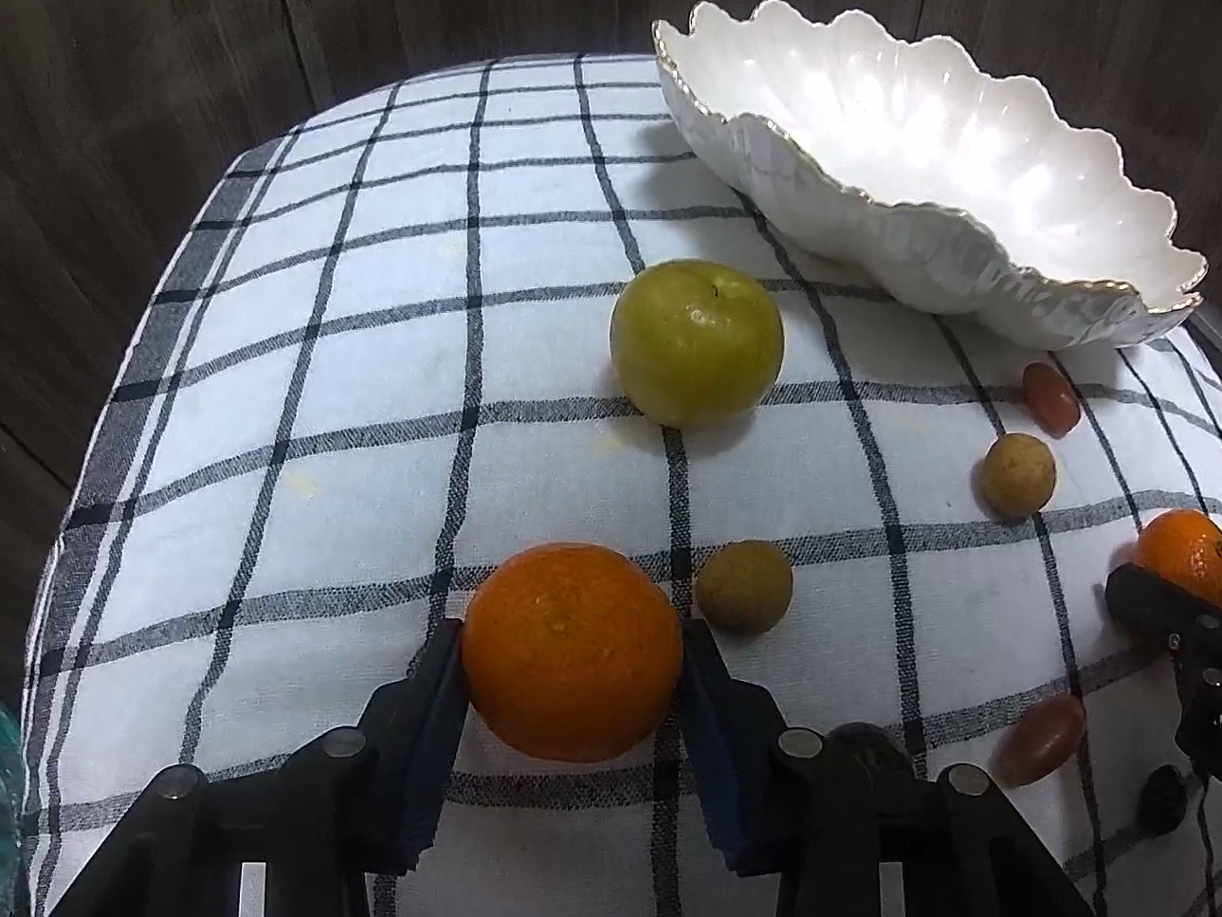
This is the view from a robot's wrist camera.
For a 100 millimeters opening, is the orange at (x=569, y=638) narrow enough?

Yes

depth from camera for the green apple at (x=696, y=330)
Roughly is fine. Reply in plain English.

The green apple at (x=696, y=330) sits about 135 millimeters away.

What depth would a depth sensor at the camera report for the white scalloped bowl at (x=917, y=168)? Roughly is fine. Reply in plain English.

About 246 millimeters.

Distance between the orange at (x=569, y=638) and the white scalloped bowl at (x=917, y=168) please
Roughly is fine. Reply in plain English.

Roughly 318 millimeters.

